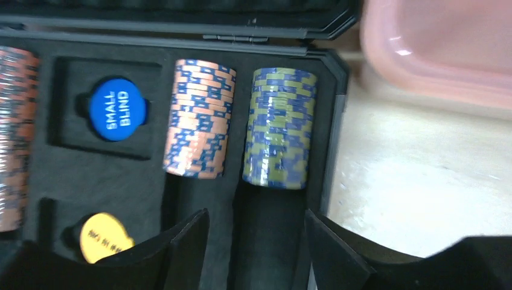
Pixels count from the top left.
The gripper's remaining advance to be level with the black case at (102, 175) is 4.3 cm.
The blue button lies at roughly 20.2 cm from the camera.
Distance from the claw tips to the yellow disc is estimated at 14.2 cm.
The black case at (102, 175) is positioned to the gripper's left.
